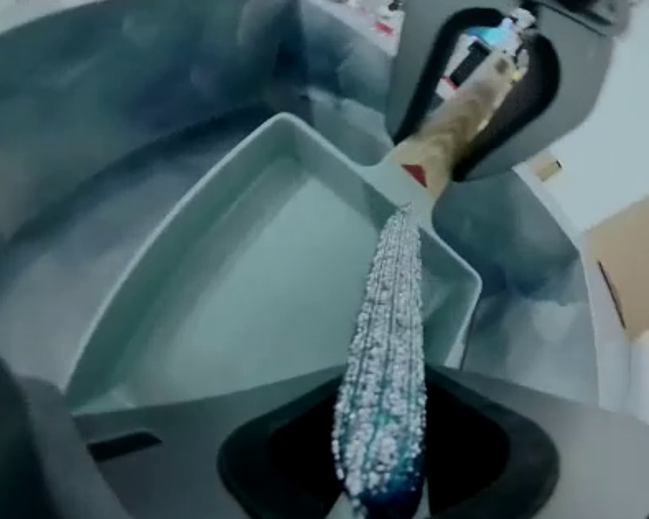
Pixel (547, 219) has a depth from the camera of 0.147 meters.
The real-world distance between pixel (198, 249) and pixel (182, 215) is approximately 0.032 meters.
The distance between the lens and pixel (522, 257) is 0.182 meters.
